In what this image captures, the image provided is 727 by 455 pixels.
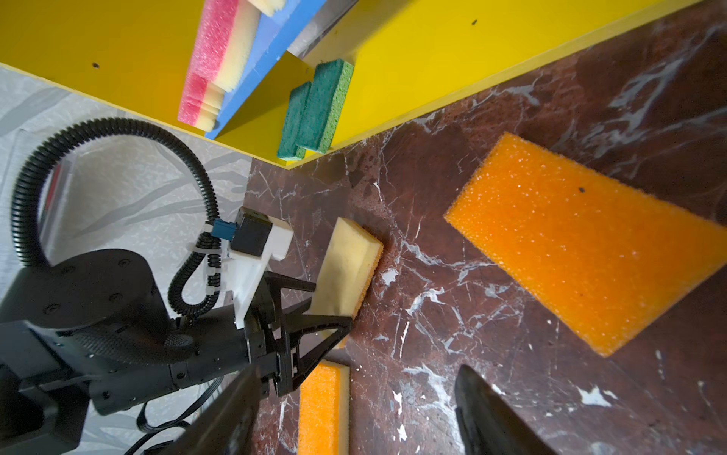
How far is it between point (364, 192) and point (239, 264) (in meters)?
0.16

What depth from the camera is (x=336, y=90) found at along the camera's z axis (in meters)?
0.34

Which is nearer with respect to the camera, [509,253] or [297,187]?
[509,253]

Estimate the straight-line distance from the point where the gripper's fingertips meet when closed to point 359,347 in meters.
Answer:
0.19

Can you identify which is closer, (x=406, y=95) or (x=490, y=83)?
(x=490, y=83)

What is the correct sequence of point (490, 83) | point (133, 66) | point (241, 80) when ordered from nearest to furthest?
point (490, 83) < point (241, 80) < point (133, 66)

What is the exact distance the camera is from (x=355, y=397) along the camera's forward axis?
0.27 meters

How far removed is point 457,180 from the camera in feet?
0.72

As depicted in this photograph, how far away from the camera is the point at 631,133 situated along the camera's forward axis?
5.61 inches

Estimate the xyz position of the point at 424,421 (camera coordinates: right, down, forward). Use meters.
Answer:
(0.057, 0.145, 0.206)

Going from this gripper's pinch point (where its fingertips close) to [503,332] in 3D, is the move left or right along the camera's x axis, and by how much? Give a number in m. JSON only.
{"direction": "right", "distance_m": 0.103}

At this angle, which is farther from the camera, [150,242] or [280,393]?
[150,242]

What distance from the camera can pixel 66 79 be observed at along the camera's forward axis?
0.30 m

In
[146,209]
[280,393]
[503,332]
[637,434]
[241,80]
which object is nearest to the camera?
[637,434]

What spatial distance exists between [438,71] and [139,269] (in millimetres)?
282

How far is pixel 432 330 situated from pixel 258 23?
0.30m

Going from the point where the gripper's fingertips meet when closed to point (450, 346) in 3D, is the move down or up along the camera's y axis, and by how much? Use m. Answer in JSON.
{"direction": "down", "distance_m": 0.036}

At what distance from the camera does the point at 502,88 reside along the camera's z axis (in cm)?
20.1

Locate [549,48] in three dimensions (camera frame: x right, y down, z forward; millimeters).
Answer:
(130, -112, 170)

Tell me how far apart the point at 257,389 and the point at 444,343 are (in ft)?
0.52

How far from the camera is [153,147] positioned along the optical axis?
610 mm

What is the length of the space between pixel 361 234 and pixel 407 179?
0.07 meters

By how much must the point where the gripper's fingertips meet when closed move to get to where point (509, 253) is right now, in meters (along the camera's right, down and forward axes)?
(0.100, -0.036, 0.068)

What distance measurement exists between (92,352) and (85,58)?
35.1 centimetres

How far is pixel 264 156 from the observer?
450 millimetres

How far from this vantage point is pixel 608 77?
154 mm

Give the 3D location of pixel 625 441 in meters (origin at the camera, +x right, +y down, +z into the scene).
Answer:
(0.135, 0.098, 0.126)
